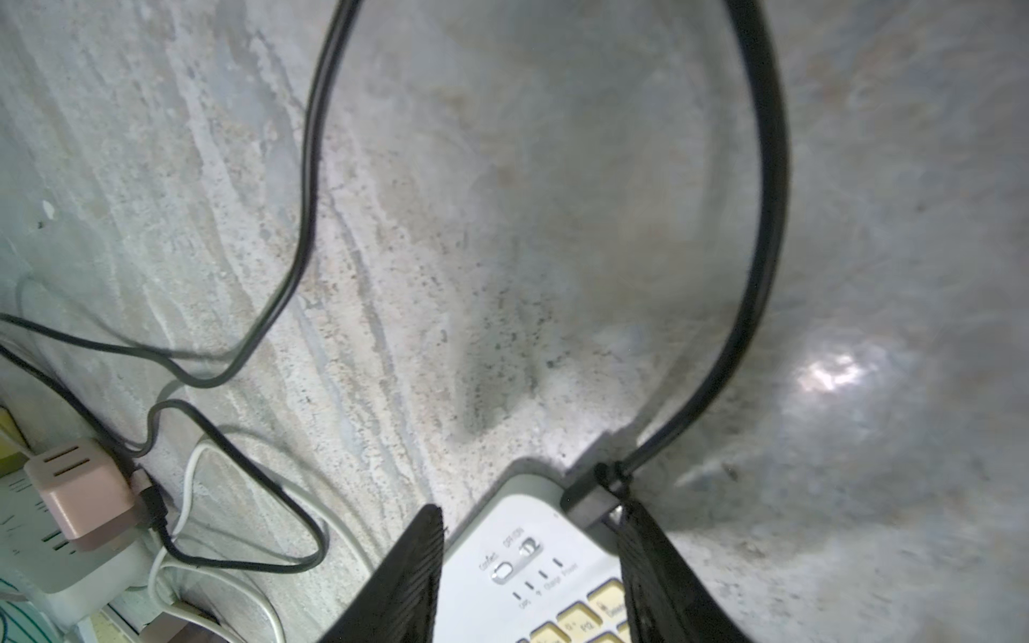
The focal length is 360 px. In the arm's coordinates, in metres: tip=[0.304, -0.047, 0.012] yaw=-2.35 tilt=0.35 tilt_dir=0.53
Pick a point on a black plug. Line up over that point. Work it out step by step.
Black plug: pixel (587, 500)
Going straight down, the gripper lands at: (532, 506)
Offset right in the picture ≈ 0.015 m
Offset up in the picture ≈ 0.008 m
Picture right, in the arm's axes = (cos(yaw), sin(yaw)) = (cos(-2.35), sin(-2.35)) = (-0.703, -0.711)
Picture up, in the arm's axes = (-sin(yaw), cos(yaw)) = (0.711, -0.703)
Move = offset right · picture right + offset up · picture up = 0.015 · (-0.703, -0.711) + 0.008 · (0.711, -0.703) = (-0.005, -0.016) m
Target = tip + move = (0.304, -0.047) + (-0.005, -0.016) = (0.299, -0.063) m
Length of the move = √((-0.005)² + (-0.016)²) = 0.017 m
Lined up already (within 0.02 m)? 0.017 < 0.02, so yes
